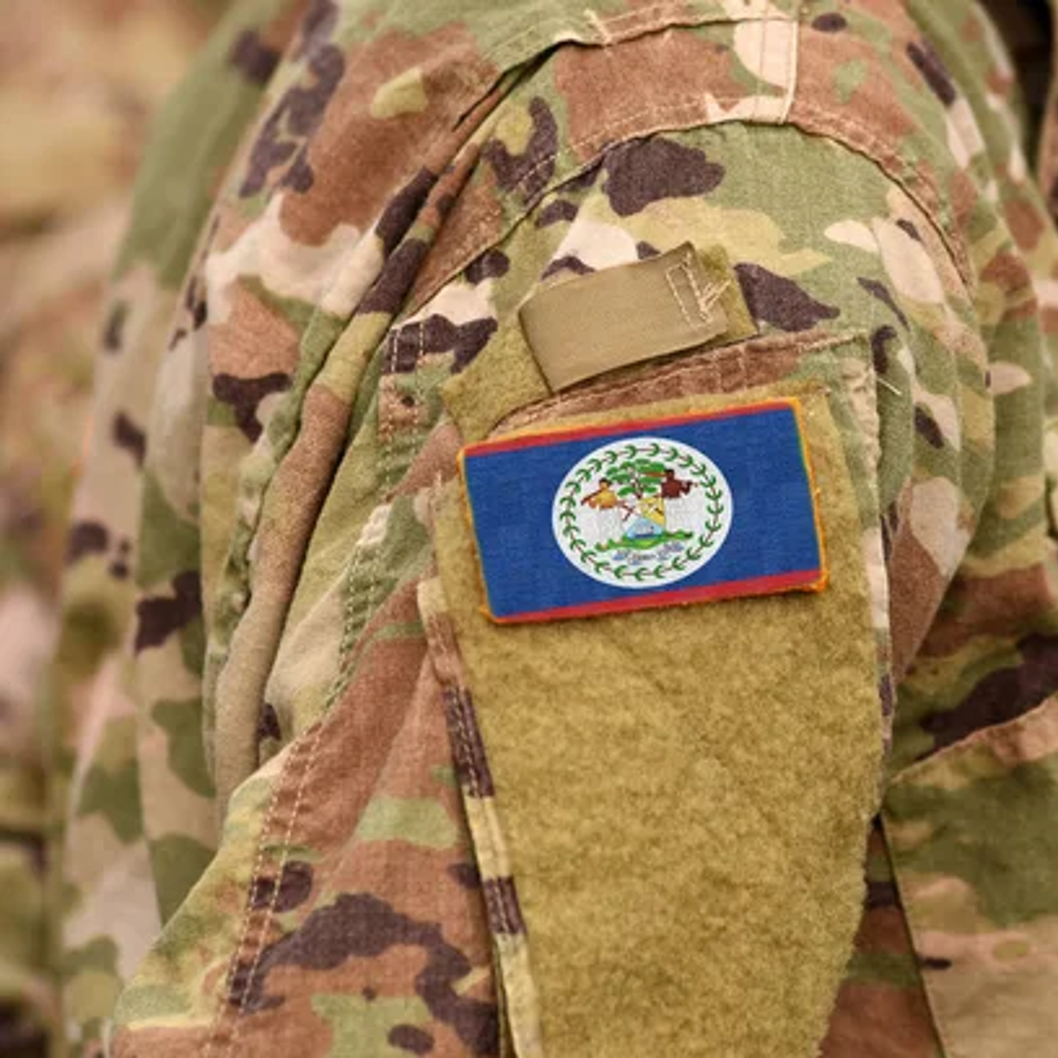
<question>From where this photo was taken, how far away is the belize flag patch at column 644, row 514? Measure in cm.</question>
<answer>57.9 cm</answer>
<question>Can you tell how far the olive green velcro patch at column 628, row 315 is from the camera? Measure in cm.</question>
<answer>58.5 cm</answer>
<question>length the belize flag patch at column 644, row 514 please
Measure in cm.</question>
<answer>7.5 cm</answer>
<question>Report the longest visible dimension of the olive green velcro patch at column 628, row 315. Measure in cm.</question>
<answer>4.8 cm</answer>
